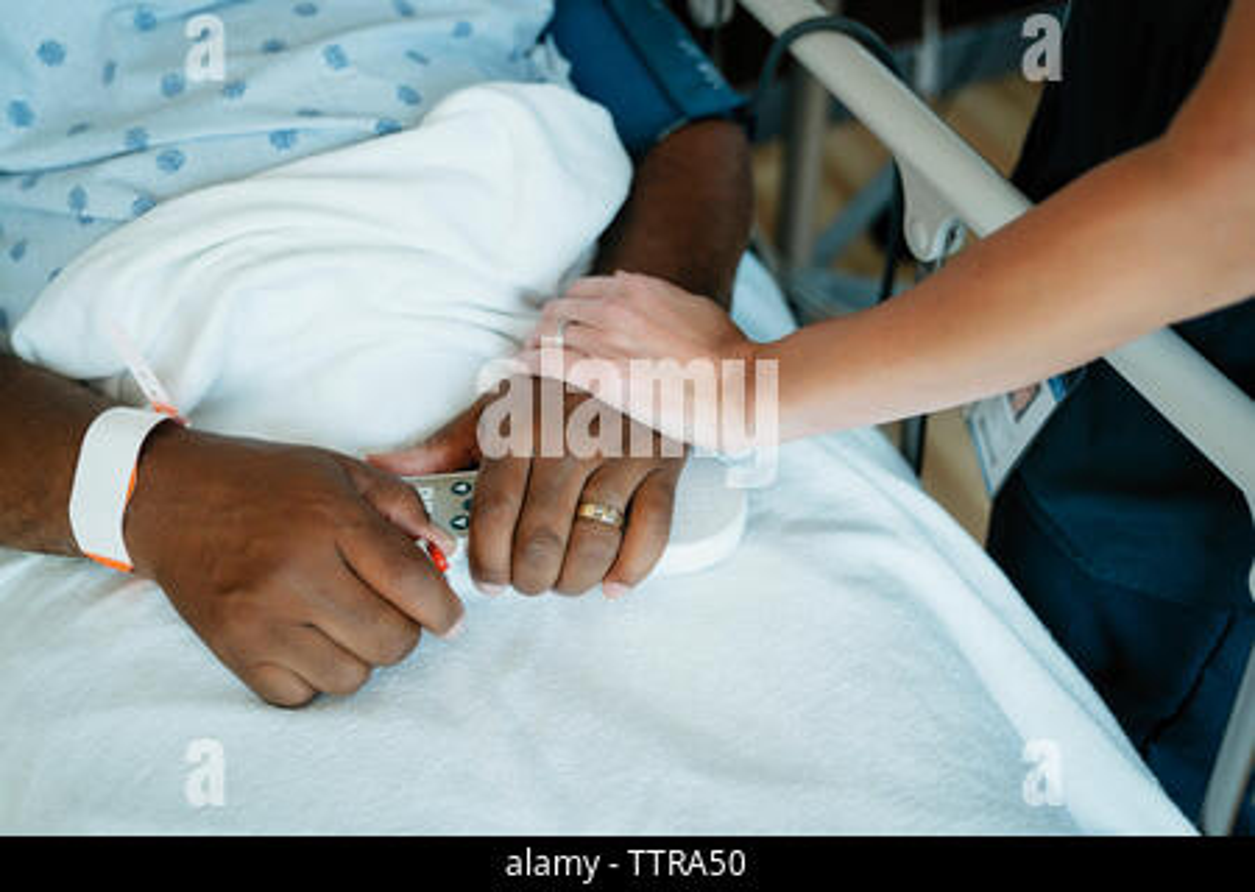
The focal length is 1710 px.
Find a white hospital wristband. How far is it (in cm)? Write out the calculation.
Position in the image: (107, 483)
Opposite edges: (93, 558), (124, 411)
Span in pixels = sqrt((124 - 93)^2 + (558 - 411)^2) = 150 px
Real span: about 6.3 cm
Depth = focal length * real span / span in pixels = 1710 * 6.3 / 150 = 71.8 cm
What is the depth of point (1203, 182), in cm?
55.2
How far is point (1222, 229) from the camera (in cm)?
55.6
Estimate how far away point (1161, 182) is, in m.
0.561
